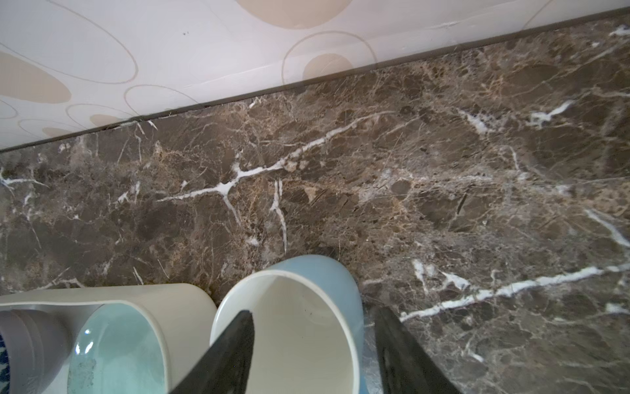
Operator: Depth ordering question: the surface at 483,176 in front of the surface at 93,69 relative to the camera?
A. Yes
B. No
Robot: A
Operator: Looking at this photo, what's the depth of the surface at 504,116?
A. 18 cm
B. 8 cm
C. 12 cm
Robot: A
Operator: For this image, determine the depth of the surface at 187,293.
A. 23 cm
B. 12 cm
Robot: A
